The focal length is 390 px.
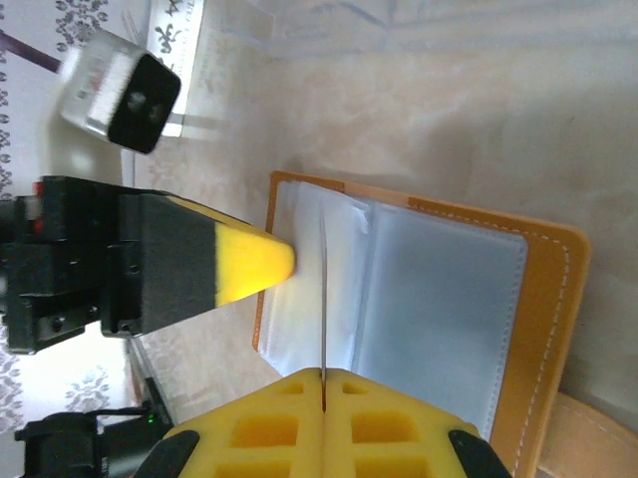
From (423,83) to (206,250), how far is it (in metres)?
0.104

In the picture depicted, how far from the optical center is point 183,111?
0.376 m

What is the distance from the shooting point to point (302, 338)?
7.05 inches

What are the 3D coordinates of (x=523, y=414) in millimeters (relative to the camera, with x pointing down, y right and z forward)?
(43, 51, 97)

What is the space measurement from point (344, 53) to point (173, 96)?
87 mm

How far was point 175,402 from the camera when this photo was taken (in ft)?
1.434

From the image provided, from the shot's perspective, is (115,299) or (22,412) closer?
(115,299)

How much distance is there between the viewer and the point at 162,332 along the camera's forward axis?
48.5cm

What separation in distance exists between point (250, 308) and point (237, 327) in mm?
28

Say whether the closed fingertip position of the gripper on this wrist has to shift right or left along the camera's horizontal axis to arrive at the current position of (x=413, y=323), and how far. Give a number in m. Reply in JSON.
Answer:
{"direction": "right", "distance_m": 0.030}

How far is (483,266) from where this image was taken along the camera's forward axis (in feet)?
0.342

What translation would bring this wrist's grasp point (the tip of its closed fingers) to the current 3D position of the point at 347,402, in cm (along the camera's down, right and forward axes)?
(-0.5, 0.5, -2.0)

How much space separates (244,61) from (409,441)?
253 mm

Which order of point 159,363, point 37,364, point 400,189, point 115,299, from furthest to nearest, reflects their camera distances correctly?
1. point 37,364
2. point 159,363
3. point 115,299
4. point 400,189

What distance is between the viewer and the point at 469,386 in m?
0.109

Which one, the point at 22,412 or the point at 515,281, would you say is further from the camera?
the point at 22,412

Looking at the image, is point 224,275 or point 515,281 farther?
point 224,275

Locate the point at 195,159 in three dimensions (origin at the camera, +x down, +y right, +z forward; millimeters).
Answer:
(-75, -111, 353)

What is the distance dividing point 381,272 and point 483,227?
43 millimetres

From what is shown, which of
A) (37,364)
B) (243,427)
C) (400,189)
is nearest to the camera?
(243,427)

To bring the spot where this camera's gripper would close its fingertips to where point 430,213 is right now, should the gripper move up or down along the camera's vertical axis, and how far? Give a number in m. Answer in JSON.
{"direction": "up", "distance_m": 0.044}

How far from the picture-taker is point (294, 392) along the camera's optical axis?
0.262 ft

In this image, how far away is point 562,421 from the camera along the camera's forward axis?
3.63 inches

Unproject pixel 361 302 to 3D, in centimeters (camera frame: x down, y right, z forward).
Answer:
(2.2, 1.6, 14.7)

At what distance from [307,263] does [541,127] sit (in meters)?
0.105

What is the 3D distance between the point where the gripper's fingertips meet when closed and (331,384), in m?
0.014

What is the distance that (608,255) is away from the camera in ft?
0.292
